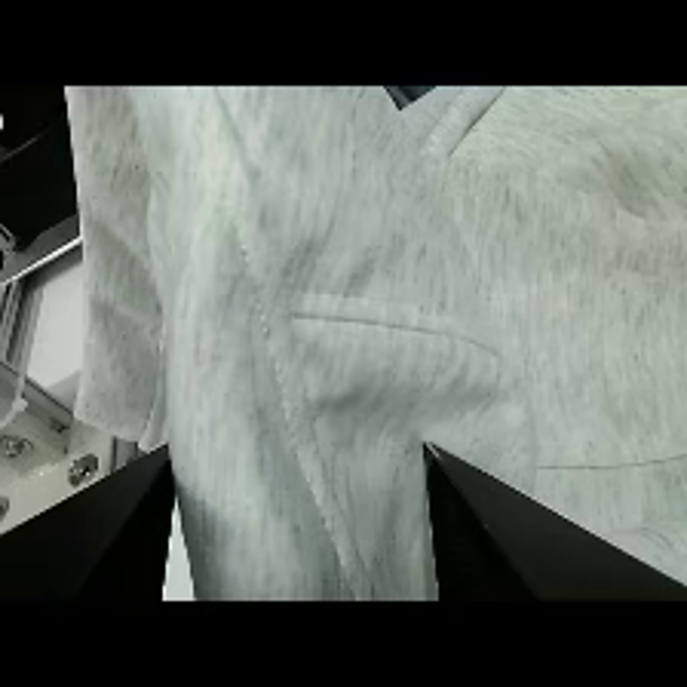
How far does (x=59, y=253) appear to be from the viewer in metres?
0.600

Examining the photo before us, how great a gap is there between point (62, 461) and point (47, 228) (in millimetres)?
302

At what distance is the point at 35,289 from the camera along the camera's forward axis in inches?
23.87

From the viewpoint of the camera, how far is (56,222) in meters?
0.629

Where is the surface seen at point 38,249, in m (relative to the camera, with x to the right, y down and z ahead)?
(-0.228, -0.114, 0.619)

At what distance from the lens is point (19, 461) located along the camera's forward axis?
0.405 m

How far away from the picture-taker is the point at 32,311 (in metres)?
0.587

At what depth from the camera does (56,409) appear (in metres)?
0.410

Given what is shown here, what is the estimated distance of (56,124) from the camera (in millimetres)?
584

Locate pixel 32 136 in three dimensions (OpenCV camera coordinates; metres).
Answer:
(-0.224, -0.205, 0.593)

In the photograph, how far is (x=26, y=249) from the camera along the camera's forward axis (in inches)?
24.91

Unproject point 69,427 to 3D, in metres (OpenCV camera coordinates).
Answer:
(-0.137, 0.029, 0.421)

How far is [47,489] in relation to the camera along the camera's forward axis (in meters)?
0.401
